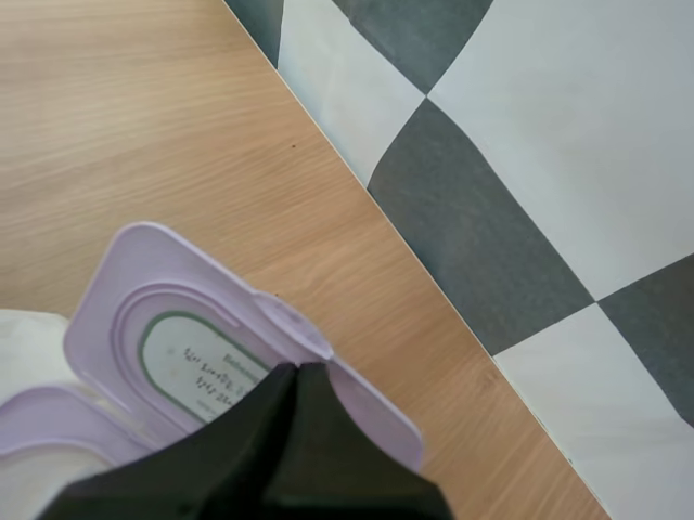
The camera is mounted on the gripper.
> Figure out whether pixel <659, 423> or pixel <171, 300> is nearer the camera.
pixel <171, 300>
> Find the depth of pixel <171, 153>. (Unit: m)
around 0.285 m
> Using depth, how far is the lid at <185, 347> from pixel <171, 300>, in m?
around 0.016 m
> Compute the depth of the lid at <185, 347> in camera coordinates. (Unit: m)
around 0.133 m
